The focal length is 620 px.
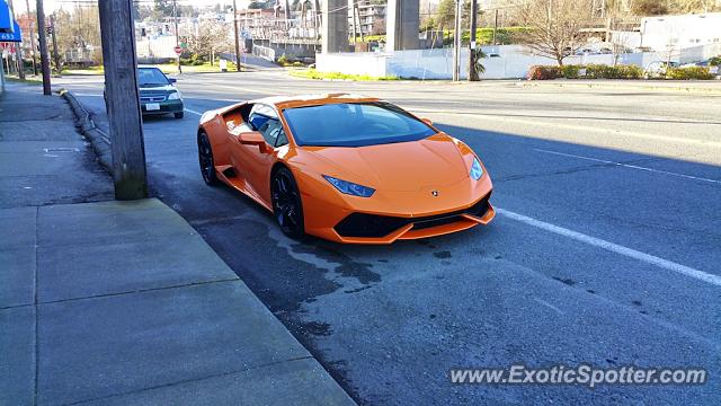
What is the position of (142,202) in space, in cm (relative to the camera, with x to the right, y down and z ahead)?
(-258, -1, 727)

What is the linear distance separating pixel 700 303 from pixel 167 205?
5.55m

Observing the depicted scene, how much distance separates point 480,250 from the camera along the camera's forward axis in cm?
540

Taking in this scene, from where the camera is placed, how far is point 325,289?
4.68 meters

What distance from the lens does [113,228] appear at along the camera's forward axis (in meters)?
6.14

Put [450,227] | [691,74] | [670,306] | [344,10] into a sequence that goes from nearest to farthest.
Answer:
[670,306]
[450,227]
[691,74]
[344,10]

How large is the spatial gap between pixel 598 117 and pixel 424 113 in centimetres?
454

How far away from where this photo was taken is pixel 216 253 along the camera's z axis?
5578 millimetres

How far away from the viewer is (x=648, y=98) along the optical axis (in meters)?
21.0

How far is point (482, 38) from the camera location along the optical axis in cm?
7825

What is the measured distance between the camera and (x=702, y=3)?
66.0 m

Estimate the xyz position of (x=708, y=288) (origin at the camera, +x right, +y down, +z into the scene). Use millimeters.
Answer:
(2485, 608, 4402)

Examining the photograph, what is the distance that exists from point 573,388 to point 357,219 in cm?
243

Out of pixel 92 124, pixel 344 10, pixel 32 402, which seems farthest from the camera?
pixel 344 10

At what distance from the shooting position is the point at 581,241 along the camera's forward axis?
18.2 ft

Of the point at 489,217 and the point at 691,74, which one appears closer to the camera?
the point at 489,217

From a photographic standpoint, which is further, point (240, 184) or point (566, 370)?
point (240, 184)

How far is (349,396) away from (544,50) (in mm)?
43002

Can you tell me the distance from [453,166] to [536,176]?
3.10 metres

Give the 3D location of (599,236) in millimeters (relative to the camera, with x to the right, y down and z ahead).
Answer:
(2213, 307, 5691)

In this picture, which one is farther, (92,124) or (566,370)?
(92,124)

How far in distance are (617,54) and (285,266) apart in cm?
4514

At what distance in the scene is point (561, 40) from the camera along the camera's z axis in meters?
41.2
